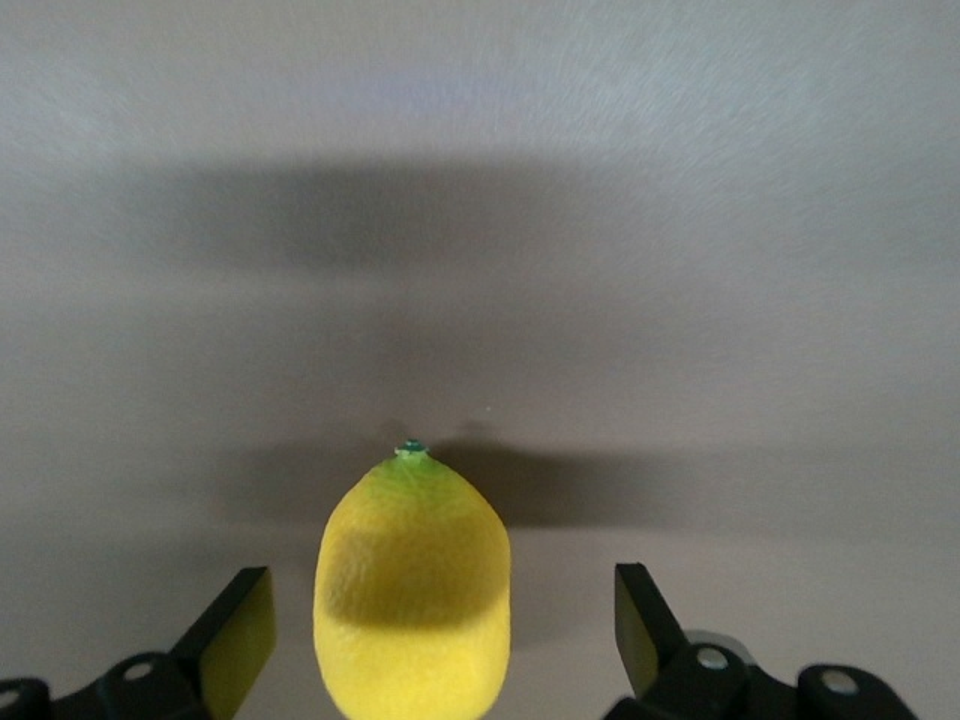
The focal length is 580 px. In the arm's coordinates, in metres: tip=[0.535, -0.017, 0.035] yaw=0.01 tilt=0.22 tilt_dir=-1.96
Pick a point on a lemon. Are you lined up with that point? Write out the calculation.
Lemon: at (413, 600)
Where the gripper would land: (445, 573)
Gap right in the picture ≈ -0.006 m
Gap up in the picture ≈ 0.004 m
Picture right, in the arm's axes = (cos(yaw), sin(yaw)) = (cos(0.01), sin(0.01)) = (1.000, 0.010)
Picture up, in the arm's axes = (-sin(yaw), cos(yaw)) = (-0.010, 1.000)
Move = gap right * picture right + gap up * picture up = -0.006 * (1.000, 0.010) + 0.004 * (-0.010, 1.000) = (-0.006, 0.004) m
Goal = tip + move = (0.535, -0.017) + (-0.006, 0.004) = (0.529, -0.013) m
Distance to move = sqrt((-0.006)^2 + 0.004^2) = 0.007 m
Lined up (within 0.02 m)? 0.007 < 0.02, so yes
